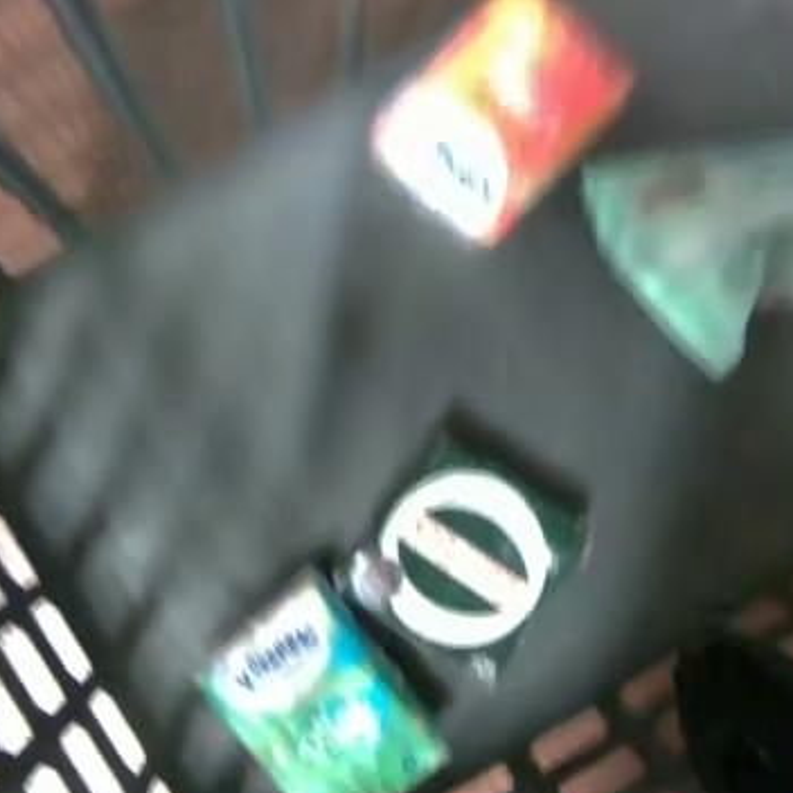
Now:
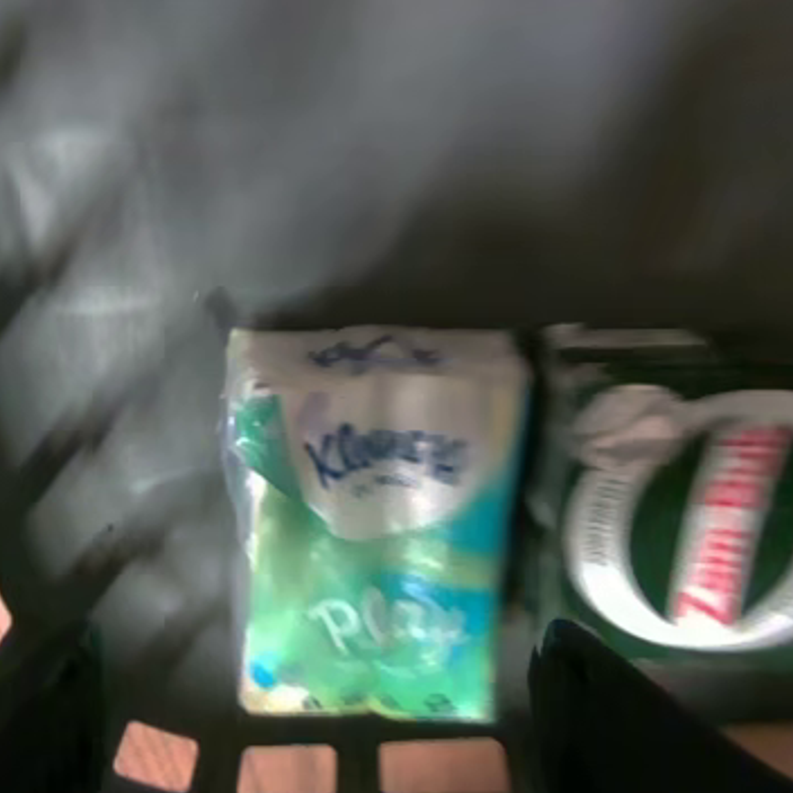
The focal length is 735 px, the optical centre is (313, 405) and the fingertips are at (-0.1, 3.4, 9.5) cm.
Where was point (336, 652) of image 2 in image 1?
[328, 766]
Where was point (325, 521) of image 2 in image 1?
[271, 701]
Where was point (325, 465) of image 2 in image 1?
[251, 683]
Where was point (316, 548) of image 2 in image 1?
[276, 717]
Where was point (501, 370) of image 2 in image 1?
[308, 585]
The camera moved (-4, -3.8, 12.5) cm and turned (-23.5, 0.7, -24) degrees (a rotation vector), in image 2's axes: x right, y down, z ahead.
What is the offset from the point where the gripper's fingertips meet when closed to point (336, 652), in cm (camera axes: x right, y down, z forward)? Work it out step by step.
In image 1: (328, 766)
Lens distortion: small
Corrected for the turn = (328, 766) rotated by (23.5, -0.7, 24) degrees = (244, 423)
Parallax in y = 423 - 652 = -229 px
Pixels from centre = 423 - 405 = 18 px
Depth = (focal length × move down - pixels from centre × move ahead) / parallax = (735 × (-3.8) - 18 × 12.5) / (-229) = (-2793 - 225) / (-229) = -3018 / (-229) = 13.2 cm
Right of the camera = (x - centre x) × depth / focal length = (336 - 313) × 13.2 / 735 = 0.4 cm
Down from the camera = (y - centre y) × depth / focal length = (652 - 405) × 13.2 / 735 = 4.4 cm
From the fingertips = (right, down, depth) - fingertips = (0.4, 4.4, 13.2) - (-0.1, 3.4, 9.5) = (0.5, 1.0, 3.7) cm
Between the fingers? no
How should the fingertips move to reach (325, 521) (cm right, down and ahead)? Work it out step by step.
In image 1: (271, 701)
Lens distortion: small
Corrected for the turn = (271, 701) rotated by (23.5, -0.7, 24) degrees = (216, 352)
Parallax in y = 352 - 521 = -169 px
Pixels from centre = 352 - 405 = -53 px
Depth = (focal length × move down - pixels from centre × move ahead) / parallax = (735 × (-3.8) - (-53) × 12.5) / (-169) = (-2793 - (-662.5)) / (-169) = -2130.5 / (-169) = 12.6 cm
Right of the camera = (x - centre x) × depth / focal length = (325 - 313) × 12.6 / 735 = 0.2 cm
Down from the camera = (y - centre y) × depth / focal length = (521 - 405) × 12.6 / 735 = 2.0 cm
From the fingertips = (right, down, depth) - fingertips = (0.2, 2.0, 12.6) - (-0.1, 3.4, 9.5) = (0.3, -1.4, 3.1) cm
Between the fingers? no
